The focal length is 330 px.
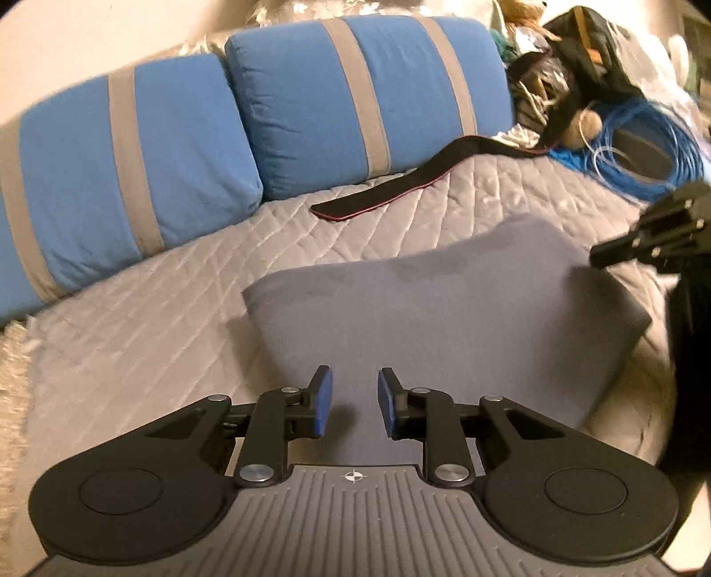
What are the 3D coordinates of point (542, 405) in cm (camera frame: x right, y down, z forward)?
(12.3, 6.9, 18.0)

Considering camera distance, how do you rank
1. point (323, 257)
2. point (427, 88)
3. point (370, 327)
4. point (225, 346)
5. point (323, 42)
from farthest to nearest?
point (427, 88) > point (323, 42) > point (323, 257) > point (225, 346) > point (370, 327)

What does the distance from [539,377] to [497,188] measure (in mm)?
392

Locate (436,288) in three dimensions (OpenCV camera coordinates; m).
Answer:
(0.067, -0.008, 0.256)

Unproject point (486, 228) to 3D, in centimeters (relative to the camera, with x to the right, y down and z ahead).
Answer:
(17.8, -9.4, 40.5)

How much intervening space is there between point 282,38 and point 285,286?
0.457 meters

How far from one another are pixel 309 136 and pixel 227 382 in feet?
1.319

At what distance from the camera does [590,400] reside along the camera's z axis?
177 millimetres

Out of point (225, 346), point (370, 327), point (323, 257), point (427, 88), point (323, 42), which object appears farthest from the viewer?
point (427, 88)

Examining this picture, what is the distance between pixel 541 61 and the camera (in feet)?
1.731

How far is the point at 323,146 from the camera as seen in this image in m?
0.498

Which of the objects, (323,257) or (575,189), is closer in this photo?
(323,257)

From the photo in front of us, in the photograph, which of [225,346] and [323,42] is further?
[323,42]

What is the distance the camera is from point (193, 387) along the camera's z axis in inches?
10.20

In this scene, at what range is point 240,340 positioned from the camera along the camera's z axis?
29.7 cm

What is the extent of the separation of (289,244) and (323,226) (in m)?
0.067

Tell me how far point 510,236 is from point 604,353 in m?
0.139

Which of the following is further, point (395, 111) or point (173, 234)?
point (395, 111)

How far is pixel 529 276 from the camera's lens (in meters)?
0.247

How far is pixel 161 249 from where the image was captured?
0.452 metres

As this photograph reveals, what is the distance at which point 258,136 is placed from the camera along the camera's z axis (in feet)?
1.545

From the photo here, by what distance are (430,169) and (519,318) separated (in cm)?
39.4

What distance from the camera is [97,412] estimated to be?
0.785 feet
